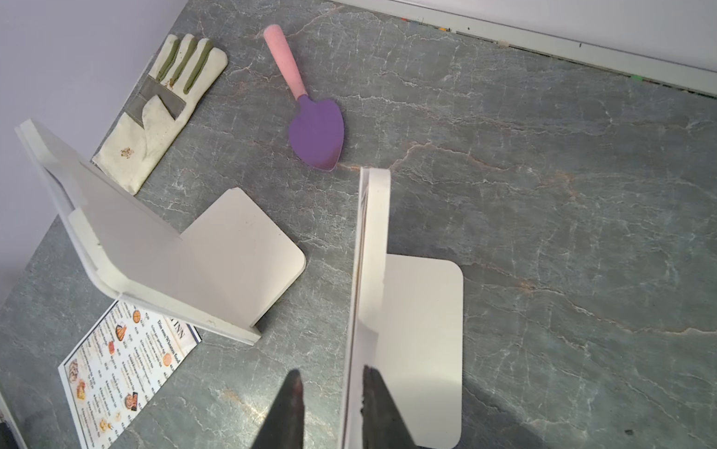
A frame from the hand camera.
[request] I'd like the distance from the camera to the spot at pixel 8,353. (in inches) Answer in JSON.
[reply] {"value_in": 17.3}
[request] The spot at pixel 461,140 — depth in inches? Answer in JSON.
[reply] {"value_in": 13.2}
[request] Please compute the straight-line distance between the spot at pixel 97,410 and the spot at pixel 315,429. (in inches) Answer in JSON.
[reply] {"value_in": 11.9}
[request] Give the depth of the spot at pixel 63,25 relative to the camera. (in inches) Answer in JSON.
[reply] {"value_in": 16.4}
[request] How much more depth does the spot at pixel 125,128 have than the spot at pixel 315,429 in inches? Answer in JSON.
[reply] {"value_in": 6.4}
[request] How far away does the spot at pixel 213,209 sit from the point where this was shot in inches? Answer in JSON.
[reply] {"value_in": 14.9}
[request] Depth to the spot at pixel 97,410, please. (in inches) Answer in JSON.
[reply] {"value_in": 14.8}
